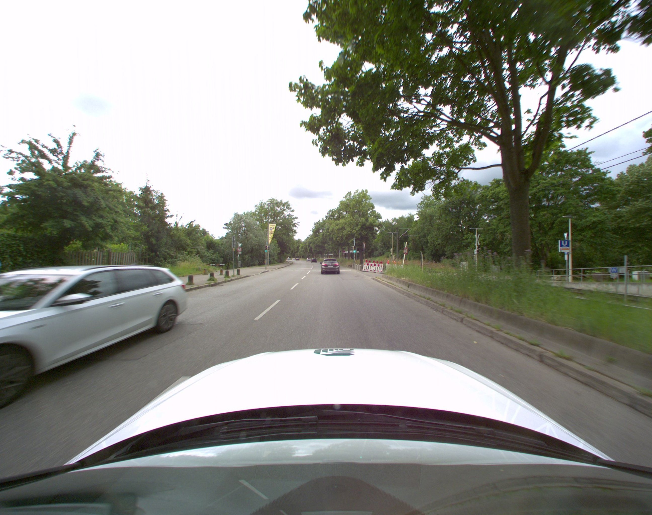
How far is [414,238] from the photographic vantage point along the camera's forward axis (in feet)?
178

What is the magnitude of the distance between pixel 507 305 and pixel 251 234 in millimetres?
43712

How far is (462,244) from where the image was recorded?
38.2m

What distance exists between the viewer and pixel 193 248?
34087mm

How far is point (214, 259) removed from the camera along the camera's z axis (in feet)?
140

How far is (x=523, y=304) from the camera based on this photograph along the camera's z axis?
4.79m

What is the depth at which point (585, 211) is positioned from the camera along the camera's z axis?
81.3 feet

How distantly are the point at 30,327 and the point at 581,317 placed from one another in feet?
24.0

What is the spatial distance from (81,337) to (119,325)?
588 millimetres

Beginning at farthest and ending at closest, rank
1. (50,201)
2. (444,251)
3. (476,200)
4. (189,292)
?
(444,251)
(476,200)
(50,201)
(189,292)

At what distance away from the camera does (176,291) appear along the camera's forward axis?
5.51 m

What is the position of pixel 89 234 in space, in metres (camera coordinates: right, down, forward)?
(-14.69, -1.28, 14.85)

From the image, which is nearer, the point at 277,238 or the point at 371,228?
the point at 371,228

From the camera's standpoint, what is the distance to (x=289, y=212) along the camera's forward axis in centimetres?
6292

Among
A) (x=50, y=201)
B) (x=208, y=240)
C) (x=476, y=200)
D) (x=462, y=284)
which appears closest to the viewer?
(x=462, y=284)

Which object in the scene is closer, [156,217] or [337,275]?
[337,275]

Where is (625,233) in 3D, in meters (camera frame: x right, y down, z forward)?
(36.89, -2.80, 30.49)

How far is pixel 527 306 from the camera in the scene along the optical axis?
450 centimetres

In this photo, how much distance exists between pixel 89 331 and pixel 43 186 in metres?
16.3

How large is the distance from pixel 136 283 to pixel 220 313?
244 cm

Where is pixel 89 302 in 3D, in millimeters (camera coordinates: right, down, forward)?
(-3543, 674, 3578)

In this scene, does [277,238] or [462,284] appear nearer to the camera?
[462,284]

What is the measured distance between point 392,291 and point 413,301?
2405mm
